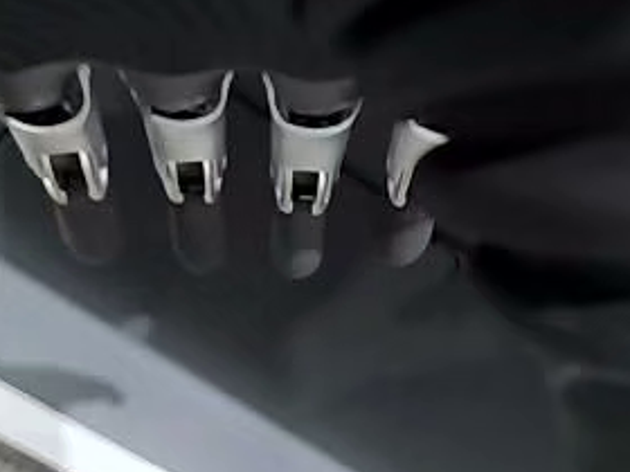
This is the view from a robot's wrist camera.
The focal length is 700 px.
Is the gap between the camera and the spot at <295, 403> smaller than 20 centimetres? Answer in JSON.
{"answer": false}
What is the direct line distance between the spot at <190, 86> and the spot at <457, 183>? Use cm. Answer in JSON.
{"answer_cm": 8.3}
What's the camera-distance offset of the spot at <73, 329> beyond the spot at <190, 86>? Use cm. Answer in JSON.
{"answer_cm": 34.3}
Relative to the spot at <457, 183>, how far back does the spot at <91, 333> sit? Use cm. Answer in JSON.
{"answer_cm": 41.8}
